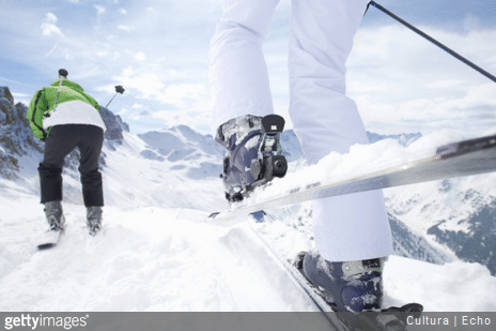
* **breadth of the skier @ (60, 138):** 0.49 m
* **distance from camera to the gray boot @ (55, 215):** 2.68 m
